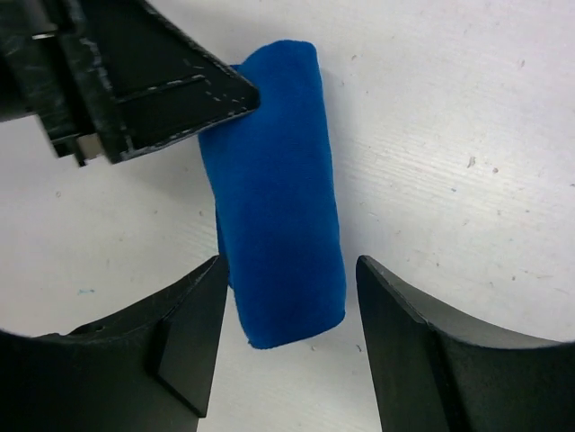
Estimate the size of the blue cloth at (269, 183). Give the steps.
Actual span: about 15.5 cm
Opposite edges: (252, 54), (291, 341)
Span in pixels = sqrt((291 - 252)^2 + (341 - 54)^2) = 290 px
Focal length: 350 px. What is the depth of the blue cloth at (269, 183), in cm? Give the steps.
Depth = focal length * actual span / span in pixels = 350 * 15.5 / 290 = 18.7 cm
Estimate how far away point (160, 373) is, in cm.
7.5
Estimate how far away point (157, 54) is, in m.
0.15
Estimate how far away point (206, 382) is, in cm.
11.5
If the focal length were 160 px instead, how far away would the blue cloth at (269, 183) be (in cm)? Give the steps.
Depth = focal length * actual span / span in pixels = 160 * 15.5 / 290 = 8.6 cm
